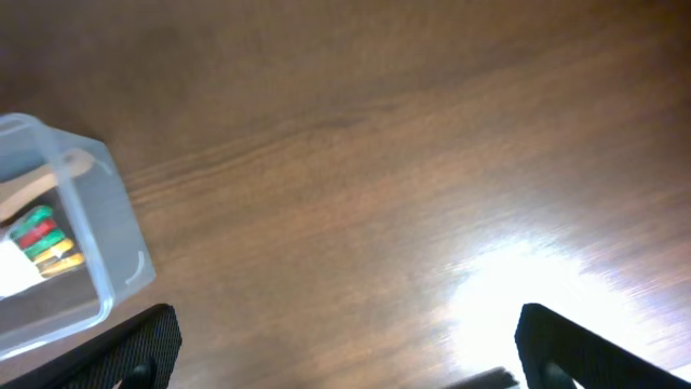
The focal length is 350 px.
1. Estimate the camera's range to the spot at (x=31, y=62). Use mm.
380
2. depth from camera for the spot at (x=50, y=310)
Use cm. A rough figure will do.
39
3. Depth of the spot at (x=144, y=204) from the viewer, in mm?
383
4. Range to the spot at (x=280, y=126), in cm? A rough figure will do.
38
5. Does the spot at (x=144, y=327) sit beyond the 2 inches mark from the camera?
yep
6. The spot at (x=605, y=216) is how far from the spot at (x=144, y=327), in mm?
449
